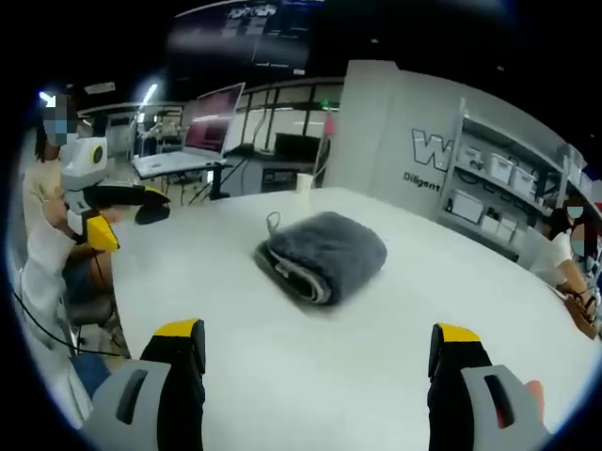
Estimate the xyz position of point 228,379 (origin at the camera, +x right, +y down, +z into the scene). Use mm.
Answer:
(-81, 139, 140)

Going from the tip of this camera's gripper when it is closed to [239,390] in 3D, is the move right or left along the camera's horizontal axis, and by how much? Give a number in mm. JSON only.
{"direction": "left", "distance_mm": 79}

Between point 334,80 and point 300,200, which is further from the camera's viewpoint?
point 334,80

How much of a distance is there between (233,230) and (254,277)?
0.171 meters

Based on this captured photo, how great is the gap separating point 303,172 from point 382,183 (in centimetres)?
113.3

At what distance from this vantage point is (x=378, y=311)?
0.276 meters

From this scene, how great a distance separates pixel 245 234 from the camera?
1.379 ft

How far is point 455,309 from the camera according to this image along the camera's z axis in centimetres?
29.7

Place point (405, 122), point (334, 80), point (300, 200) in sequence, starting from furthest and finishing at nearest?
point (334, 80), point (405, 122), point (300, 200)

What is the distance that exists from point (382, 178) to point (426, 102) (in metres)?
1.342

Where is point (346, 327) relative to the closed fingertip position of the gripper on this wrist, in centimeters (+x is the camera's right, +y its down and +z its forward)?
(3.4, 6.7, 11.1)

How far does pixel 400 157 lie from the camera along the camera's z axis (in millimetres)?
2399

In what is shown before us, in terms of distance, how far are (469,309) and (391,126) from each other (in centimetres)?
269.4

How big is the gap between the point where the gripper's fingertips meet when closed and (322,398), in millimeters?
104

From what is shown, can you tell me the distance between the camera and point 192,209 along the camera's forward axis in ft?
1.592

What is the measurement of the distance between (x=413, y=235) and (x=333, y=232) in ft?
1.474

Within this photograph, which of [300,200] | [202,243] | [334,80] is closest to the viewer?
[202,243]

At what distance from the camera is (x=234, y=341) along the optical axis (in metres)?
0.184

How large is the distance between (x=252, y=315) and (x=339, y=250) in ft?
0.527

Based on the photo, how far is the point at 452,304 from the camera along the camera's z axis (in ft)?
1.020

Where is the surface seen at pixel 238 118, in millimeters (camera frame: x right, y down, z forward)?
(-1984, -3110, 4419)

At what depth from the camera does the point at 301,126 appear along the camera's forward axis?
3.563m

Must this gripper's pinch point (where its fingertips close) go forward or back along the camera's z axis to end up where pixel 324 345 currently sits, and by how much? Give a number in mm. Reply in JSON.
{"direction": "forward", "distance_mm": 80}

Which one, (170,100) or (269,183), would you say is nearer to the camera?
(269,183)

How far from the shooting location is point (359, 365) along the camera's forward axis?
0.186 meters

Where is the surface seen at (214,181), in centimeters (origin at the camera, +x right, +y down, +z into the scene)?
(-37.9, -20.5, 68.9)

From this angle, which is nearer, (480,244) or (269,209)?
(269,209)
